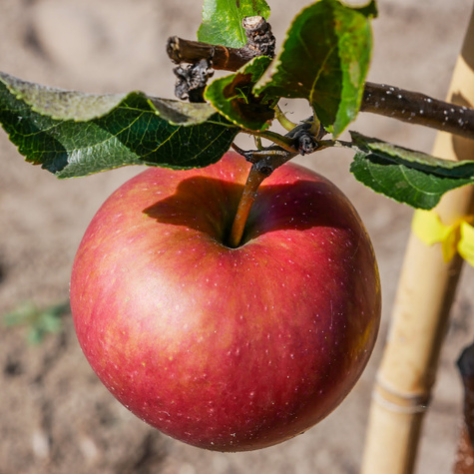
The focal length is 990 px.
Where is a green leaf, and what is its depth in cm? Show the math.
Location: (242, 97)
Endpoints: (237, 72), (251, 129)
Span in the image = √((251 - 237)² + (129 - 72)²) = 59 px
Physical span ≈ 1.4 cm
Depth = focal length × physical span / span in the image = 990 × 1.4 / 59 = 23.5 cm
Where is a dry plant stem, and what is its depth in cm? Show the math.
Location: (209, 53)
Endpoints: (167, 48), (256, 55)
Span in the image = √((256 - 167)² + (55 - 48)²) = 89 px
Physical span ≈ 2.1 cm
Depth = focal length × physical span / span in the image = 990 × 2.1 / 89 = 23.4 cm
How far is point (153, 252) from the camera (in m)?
0.252
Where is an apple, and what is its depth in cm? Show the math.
Location: (227, 301)
Endpoints: (71, 283), (376, 322)
Span in the image = √((376 - 71)² + (322 - 283)²) = 307 px
Physical span ≈ 7.9 cm
Depth = focal length × physical span / span in the image = 990 × 7.9 / 307 = 25.5 cm
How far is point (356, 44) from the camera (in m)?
0.214
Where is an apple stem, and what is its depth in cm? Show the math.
Location: (245, 205)
Endpoints: (232, 246), (257, 167)
Span in the image = √((257 - 232)² + (246 - 167)²) = 83 px
Physical span ≈ 2.2 cm
Depth = focal length × physical span / span in the image = 990 × 2.2 / 83 = 26.2 cm
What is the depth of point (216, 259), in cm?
25.1
